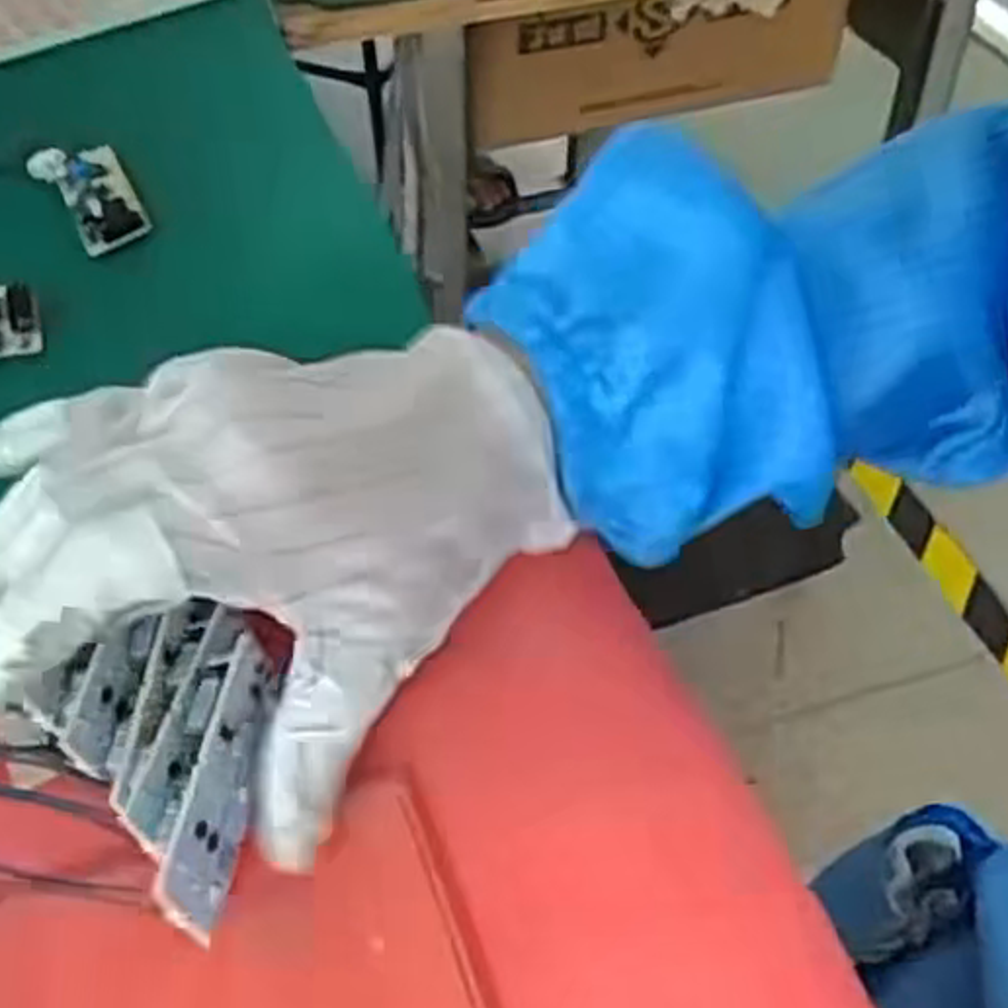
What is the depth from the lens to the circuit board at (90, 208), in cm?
48.8
